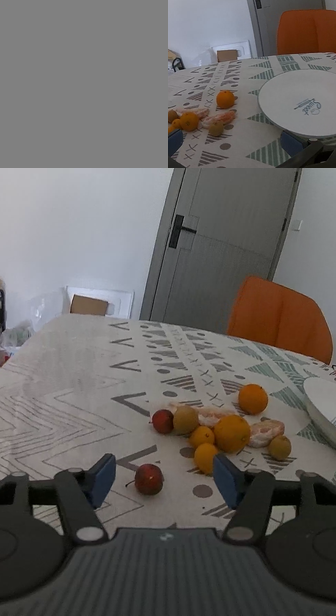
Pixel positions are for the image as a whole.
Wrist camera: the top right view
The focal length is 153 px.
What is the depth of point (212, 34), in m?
1.746
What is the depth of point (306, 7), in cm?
134.7
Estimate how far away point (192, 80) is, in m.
0.522
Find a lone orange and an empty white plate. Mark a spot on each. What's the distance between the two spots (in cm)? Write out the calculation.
Lone orange: at (225, 99), depth ≈ 33.2 cm
Empty white plate: at (310, 101), depth ≈ 28.4 cm
Offset across the image ≈ 17.8 cm
Depth offset = 33.2 − 28.4 = 4.8 cm
Straight-line distance = √(offset across the image² + depth offset²) = √(17.8² + 4.8²) = 18.4 cm
